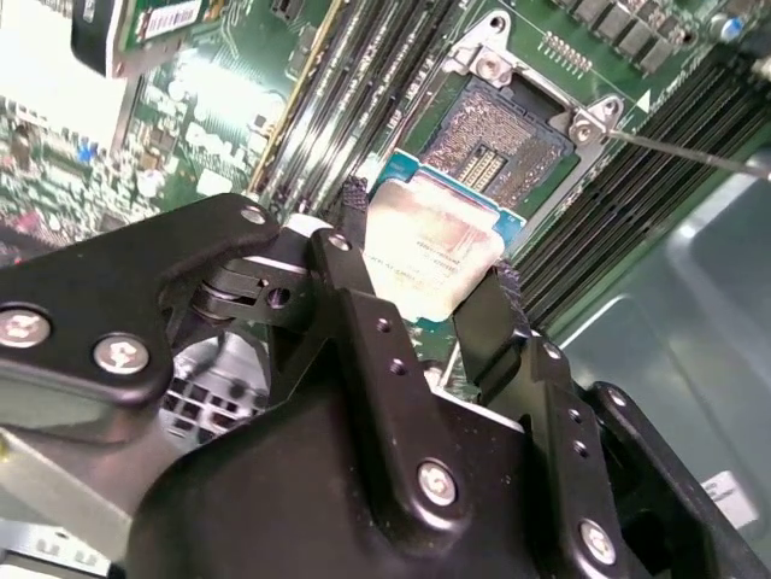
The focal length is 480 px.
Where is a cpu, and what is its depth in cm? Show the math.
Location: (439, 259)
Edge pixels: (367, 213), (482, 278)
Apparent size = sqrt((482 - 367)**2 + (278 - 213)**2) = 132 px
Physical size ~ 4.2 cm
Distance = focal length * physical size / apparent size = 480 * 4.2 / 132 = 15.3 cm
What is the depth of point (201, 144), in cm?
20.1
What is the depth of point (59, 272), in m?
0.07
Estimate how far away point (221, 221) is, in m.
0.10
